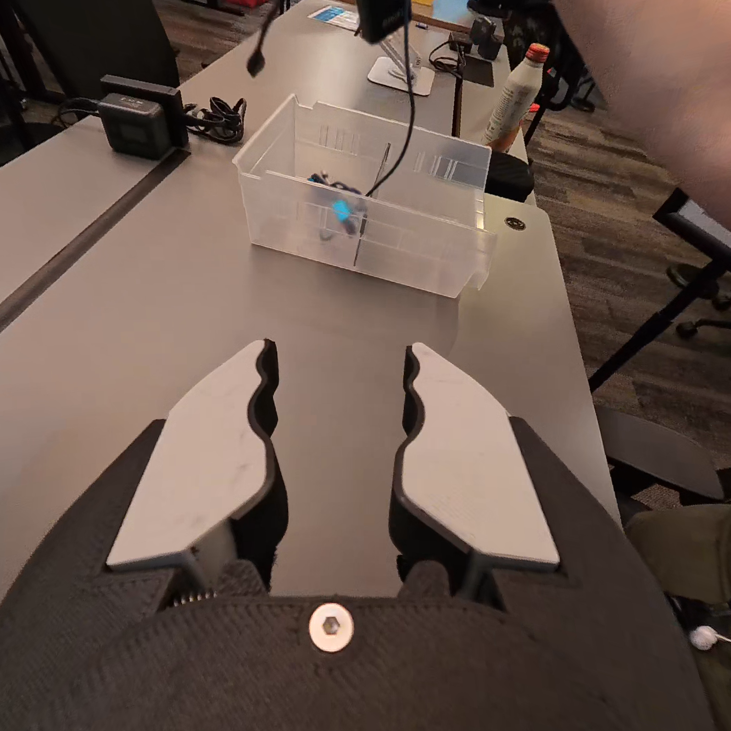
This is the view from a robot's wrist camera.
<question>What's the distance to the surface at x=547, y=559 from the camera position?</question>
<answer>2.5 inches</answer>
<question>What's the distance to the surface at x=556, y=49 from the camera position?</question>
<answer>67.8 inches</answer>
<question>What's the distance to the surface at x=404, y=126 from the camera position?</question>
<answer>20.0 inches</answer>
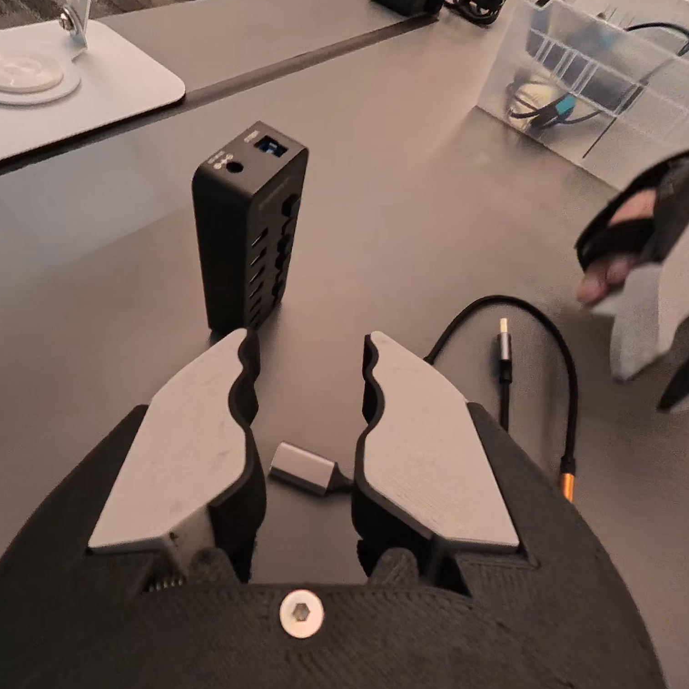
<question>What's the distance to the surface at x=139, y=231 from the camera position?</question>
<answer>9.6 inches</answer>
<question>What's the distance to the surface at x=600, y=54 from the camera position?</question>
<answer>14.2 inches</answer>
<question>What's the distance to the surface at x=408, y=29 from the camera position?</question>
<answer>20.9 inches</answer>
